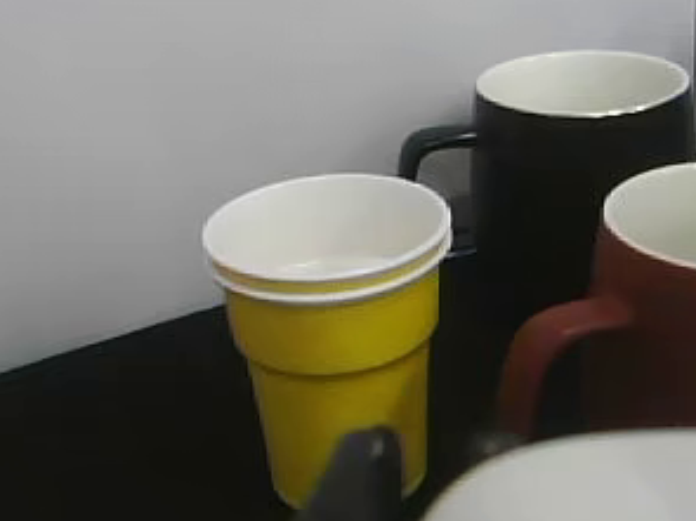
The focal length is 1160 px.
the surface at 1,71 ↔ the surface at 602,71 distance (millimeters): 232
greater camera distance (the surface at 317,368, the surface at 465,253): surface at 465,253
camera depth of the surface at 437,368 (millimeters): 425
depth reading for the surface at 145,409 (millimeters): 418
